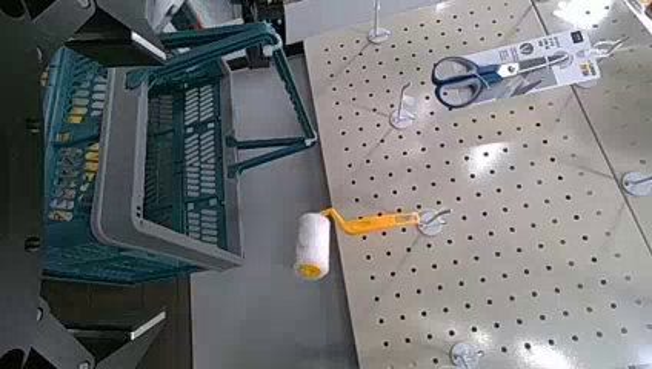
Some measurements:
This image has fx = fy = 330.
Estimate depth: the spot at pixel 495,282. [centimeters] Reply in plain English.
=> The scene depth at the spot at pixel 495,282 is 44.0cm.
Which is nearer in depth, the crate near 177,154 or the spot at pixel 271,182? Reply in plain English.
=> Out of the crate near 177,154 and the spot at pixel 271,182, closest to the camera is the crate near 177,154.
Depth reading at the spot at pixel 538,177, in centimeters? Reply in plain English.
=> In camera coordinates, the spot at pixel 538,177 has a depth of 47.2cm.
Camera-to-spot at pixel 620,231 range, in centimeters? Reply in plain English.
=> The camera is separated from the spot at pixel 620,231 by 43.7cm.
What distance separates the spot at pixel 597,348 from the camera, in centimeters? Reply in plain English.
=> The spot at pixel 597,348 is at a depth of 40.3cm.
